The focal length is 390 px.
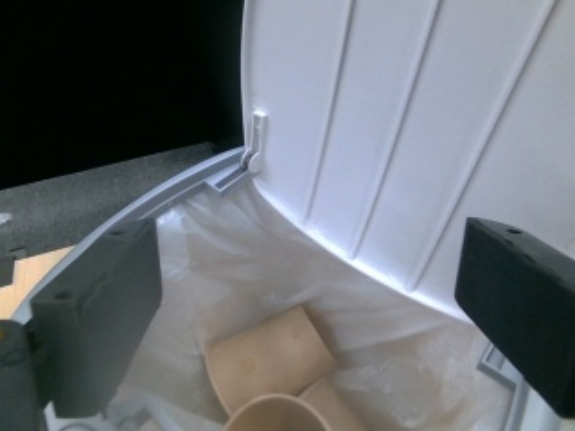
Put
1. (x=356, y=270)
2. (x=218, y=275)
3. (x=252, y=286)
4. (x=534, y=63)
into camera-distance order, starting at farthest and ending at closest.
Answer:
(x=252, y=286)
(x=218, y=275)
(x=356, y=270)
(x=534, y=63)

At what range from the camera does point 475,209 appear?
15.5 cm

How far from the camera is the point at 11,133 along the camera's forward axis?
117.7 cm

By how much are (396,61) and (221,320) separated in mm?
212

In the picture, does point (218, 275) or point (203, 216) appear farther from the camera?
point (218, 275)

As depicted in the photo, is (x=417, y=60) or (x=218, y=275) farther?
(x=218, y=275)

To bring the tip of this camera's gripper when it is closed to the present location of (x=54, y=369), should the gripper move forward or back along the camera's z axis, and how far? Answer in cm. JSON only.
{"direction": "back", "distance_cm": 5.1}

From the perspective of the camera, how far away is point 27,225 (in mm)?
1410

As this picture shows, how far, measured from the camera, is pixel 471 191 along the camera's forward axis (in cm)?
15.4

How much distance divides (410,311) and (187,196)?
0.145 meters

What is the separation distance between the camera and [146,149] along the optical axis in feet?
4.742

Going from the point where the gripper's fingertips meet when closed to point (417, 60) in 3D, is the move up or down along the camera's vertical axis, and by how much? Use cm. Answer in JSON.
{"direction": "up", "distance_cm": 6.4}

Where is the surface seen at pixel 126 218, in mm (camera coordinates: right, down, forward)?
(-78, 1, 186)

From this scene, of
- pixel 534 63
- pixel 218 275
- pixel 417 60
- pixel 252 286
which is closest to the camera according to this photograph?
pixel 534 63

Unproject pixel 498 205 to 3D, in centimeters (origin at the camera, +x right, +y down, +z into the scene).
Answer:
(7.9, -0.4, 14.9)

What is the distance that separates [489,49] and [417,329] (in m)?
0.162

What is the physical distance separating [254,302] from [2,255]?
1390mm

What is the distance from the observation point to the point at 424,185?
6.52 inches

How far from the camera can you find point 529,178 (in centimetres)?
13.8

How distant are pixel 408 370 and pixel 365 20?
21.6 centimetres

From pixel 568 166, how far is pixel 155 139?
143.8 centimetres

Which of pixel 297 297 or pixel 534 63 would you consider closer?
pixel 534 63

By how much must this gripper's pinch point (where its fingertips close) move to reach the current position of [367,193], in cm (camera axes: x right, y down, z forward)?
(3.3, -1.7, 7.3)

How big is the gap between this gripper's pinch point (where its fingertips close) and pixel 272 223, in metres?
0.133

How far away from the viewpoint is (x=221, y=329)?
0.287 m

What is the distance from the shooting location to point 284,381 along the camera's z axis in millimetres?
272

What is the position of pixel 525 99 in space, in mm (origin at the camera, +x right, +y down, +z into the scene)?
(78, -38, 129)
